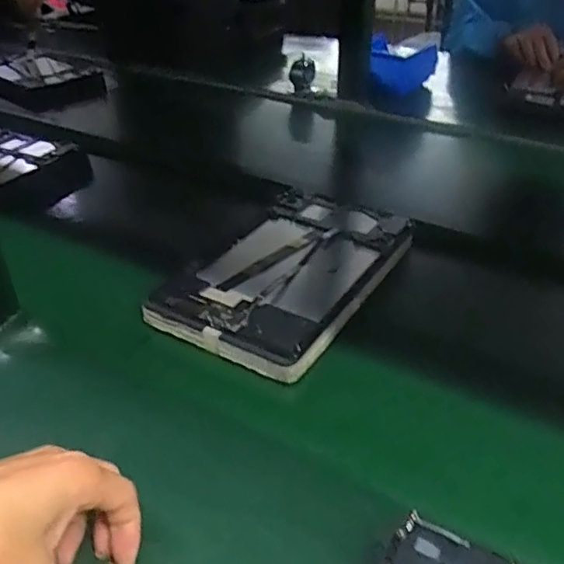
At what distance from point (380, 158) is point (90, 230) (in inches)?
18.81

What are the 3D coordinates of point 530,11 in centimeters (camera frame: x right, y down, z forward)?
(47.3, -51.6, 111.2)

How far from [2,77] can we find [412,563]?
3.978 feet

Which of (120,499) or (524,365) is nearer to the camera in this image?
(120,499)

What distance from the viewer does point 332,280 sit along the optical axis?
0.532 metres

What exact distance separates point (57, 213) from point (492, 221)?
26.04 inches

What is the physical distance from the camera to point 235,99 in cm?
107.0

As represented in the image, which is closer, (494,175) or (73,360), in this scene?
(73,360)

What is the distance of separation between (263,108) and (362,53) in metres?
0.208

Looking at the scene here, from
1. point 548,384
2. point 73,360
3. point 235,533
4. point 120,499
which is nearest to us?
point 120,499

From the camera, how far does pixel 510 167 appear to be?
922 mm

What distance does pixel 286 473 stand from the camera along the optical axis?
0.386m

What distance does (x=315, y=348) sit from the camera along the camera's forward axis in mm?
461

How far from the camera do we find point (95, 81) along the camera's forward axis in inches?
44.65

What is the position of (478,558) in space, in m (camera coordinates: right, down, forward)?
(0.101, 0.143, 0.302)

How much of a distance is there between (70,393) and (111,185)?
41.3 cm

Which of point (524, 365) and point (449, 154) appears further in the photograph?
point (449, 154)

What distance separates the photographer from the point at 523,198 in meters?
0.925

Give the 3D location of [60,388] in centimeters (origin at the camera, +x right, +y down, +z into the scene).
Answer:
(-18.2, 8.7, 47.8)

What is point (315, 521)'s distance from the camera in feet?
1.167

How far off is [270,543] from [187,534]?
49 millimetres

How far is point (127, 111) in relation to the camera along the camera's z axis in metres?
1.128

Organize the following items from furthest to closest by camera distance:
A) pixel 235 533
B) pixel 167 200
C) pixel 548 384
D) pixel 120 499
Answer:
pixel 167 200, pixel 548 384, pixel 235 533, pixel 120 499
